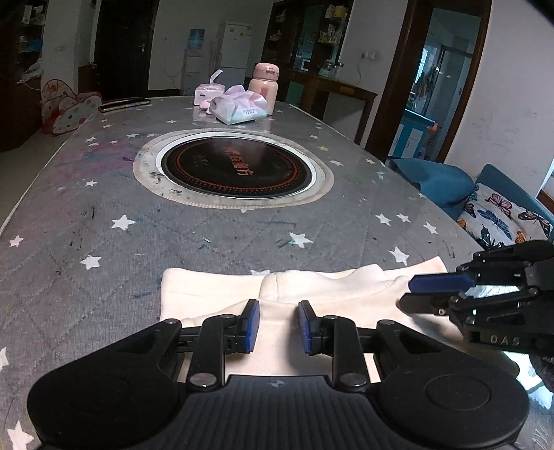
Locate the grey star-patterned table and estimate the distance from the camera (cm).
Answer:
(104, 194), 25.6 cm

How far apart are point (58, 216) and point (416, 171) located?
1.31 m

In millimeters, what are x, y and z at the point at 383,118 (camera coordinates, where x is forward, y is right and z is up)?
(2100, 993, 1193)

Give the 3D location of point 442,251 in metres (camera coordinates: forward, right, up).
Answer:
(0.302, 0.225, -0.011)

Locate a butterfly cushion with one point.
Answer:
(502, 214)

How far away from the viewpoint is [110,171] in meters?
0.30

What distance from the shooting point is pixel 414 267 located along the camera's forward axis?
0.25 meters

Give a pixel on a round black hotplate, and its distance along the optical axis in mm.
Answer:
(235, 169), 364 mm

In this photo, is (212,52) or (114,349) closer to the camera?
(114,349)

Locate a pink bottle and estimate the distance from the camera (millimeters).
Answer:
(264,86), 589 millimeters

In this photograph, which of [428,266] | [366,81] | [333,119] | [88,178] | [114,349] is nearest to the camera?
[114,349]

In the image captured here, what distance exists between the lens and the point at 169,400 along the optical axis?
4.8 cm

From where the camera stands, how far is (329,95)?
8.698 ft

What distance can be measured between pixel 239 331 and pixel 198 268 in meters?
0.11

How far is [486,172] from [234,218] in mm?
1757

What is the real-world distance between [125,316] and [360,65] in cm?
291.2

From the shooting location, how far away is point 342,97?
2.47 m

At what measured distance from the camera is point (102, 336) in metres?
0.14

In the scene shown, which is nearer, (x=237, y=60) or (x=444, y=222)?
(x=444, y=222)

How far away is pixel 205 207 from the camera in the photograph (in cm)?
27.1

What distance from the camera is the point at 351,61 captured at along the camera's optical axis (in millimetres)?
2203

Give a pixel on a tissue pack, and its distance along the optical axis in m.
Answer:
[239,109], 0.514 m

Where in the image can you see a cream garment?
[207,287]
